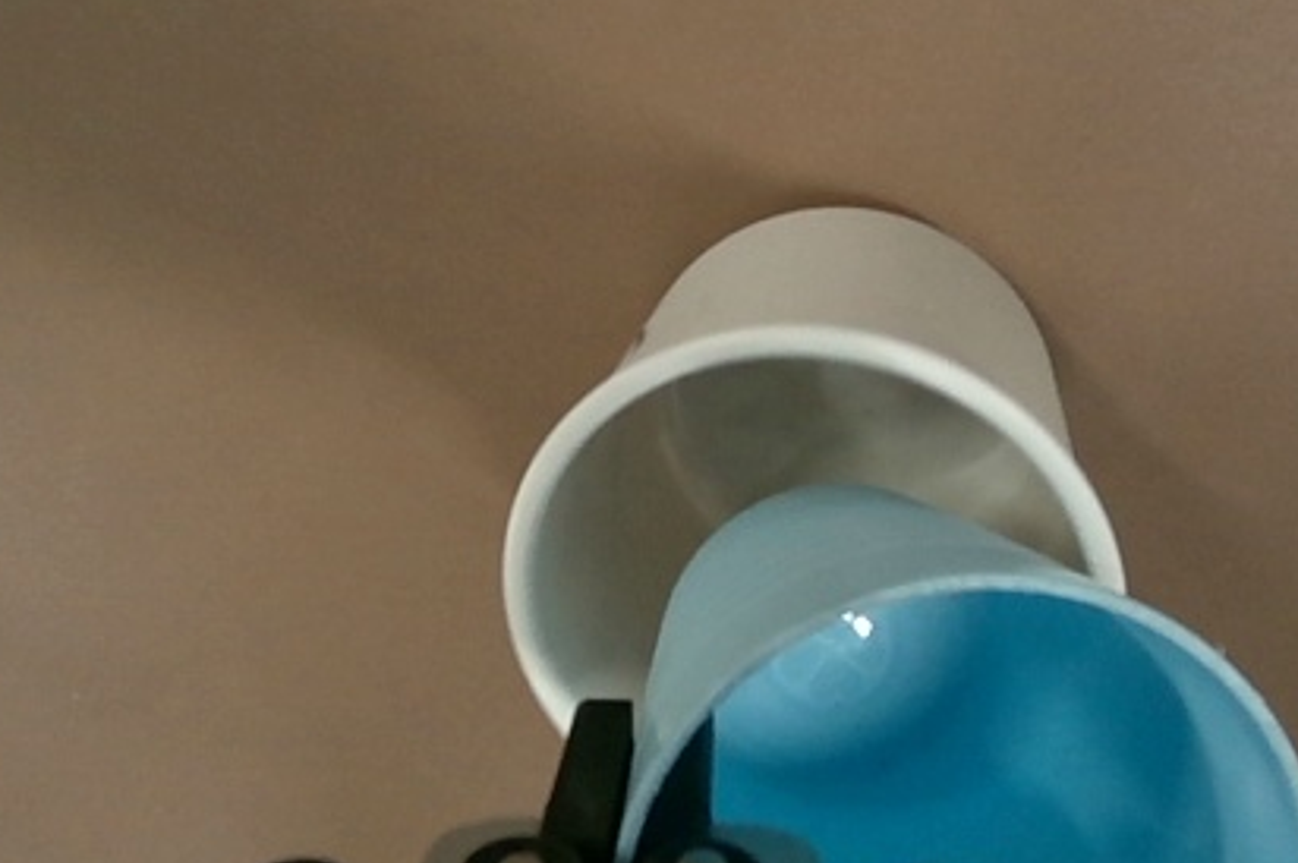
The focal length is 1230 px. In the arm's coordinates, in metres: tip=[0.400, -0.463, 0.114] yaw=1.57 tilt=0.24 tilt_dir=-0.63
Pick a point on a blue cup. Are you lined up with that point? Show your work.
Blue cup: at (993, 788)
Going straight down, the gripper lands at: (735, 511)
Gap right in the image ≈ 0.050 m
Gap up in the image ≈ -0.018 m
Image right, in the arm's axes = (cos(yaw), sin(yaw)) = (cos(1.57), sin(1.57)) = (0.001, 1.000)
Image up, in the arm's axes = (-sin(yaw), cos(yaw)) = (-1.000, 0.001)
Move = gap right × image right + gap up × image up = 0.050 × (0.001, 1.000) + (-0.018) × (-1.000, 0.001) = (0.018, 0.050) m
Goal = tip + move = (0.400, -0.463) + (0.018, 0.050) = (0.418, -0.413) m
Length of the move = √(0.018² + 0.050²) = 0.053 m
Lined up (within 0.02 m)? 0.053 ≥ 0.02, so no
